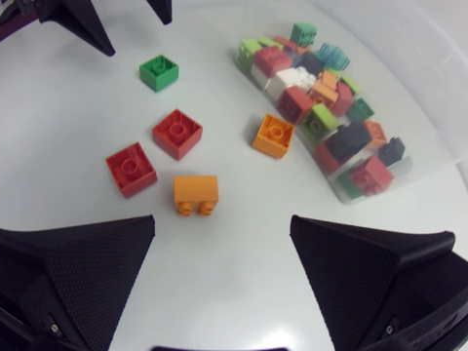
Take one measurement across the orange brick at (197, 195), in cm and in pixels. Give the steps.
Real size: about 3.1 cm
Edges: (173, 195), (217, 195)
Size in the image = 217 - 173 = 44 px
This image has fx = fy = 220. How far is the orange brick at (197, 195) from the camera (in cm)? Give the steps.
Depth = focal length * real size / size in the image = 220 * 3.1 / 44 = 15.5 cm
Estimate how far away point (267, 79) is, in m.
0.231
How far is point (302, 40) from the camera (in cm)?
15.9
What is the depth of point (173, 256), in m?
0.158
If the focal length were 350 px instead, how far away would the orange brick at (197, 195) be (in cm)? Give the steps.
Depth = focal length * real size / size in the image = 350 * 3.1 / 44 = 24.7 cm
